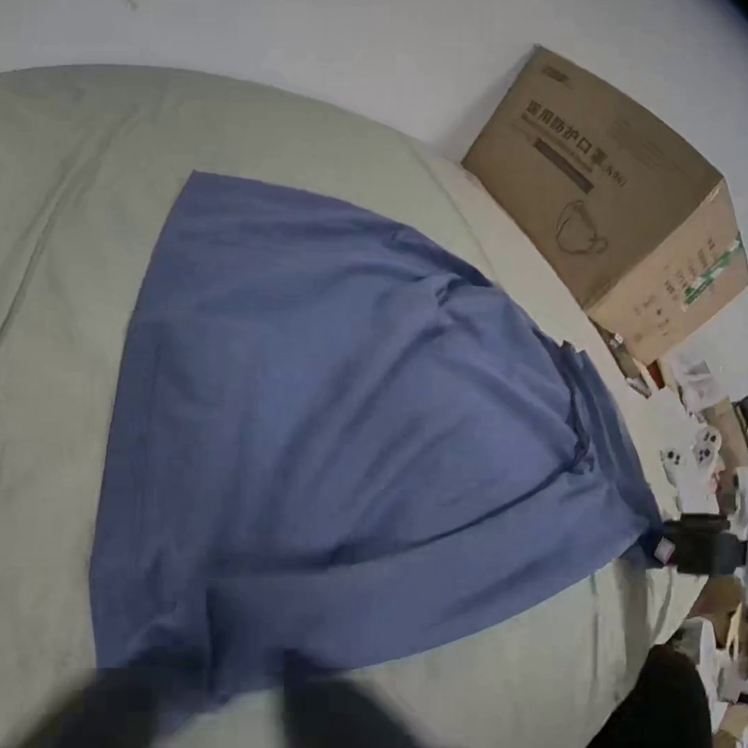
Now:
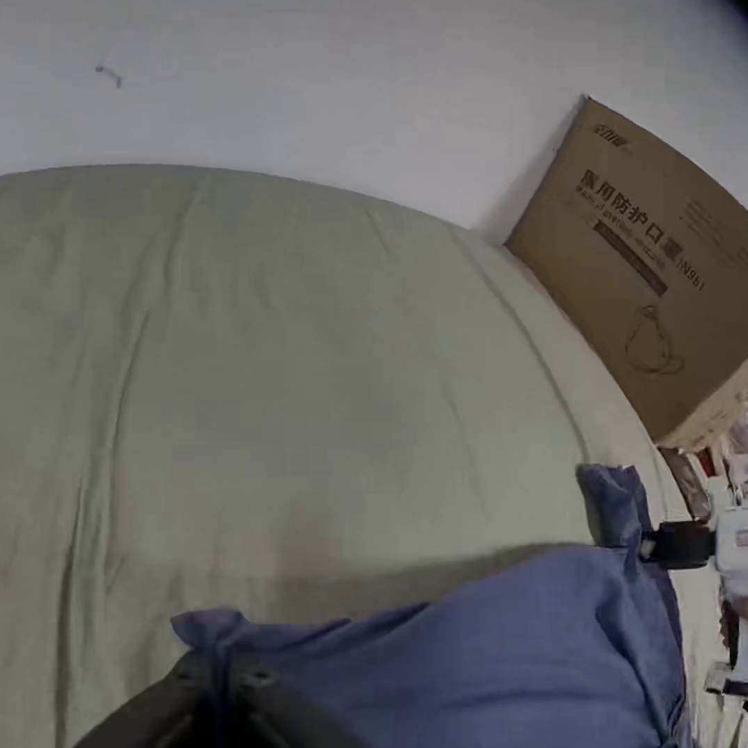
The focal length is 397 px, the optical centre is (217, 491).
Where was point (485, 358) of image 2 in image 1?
[395, 182]
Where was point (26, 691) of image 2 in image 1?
[39, 220]
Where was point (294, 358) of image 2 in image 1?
[237, 144]
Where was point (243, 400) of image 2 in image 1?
[199, 149]
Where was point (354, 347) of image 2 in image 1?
[283, 149]
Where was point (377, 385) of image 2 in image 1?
[294, 162]
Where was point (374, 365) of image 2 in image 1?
[295, 157]
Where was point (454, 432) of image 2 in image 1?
[352, 192]
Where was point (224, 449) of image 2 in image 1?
[183, 160]
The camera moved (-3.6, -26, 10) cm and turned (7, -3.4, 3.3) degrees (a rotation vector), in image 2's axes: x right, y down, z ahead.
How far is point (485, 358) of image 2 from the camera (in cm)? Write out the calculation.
In image 1: (395, 182)
Lens distortion: too large to triangulate
Depth ≈ 35.8 cm
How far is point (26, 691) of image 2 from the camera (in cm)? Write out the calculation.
In image 1: (39, 220)
Lens distortion: too large to triangulate
Depth ≈ 16.2 cm
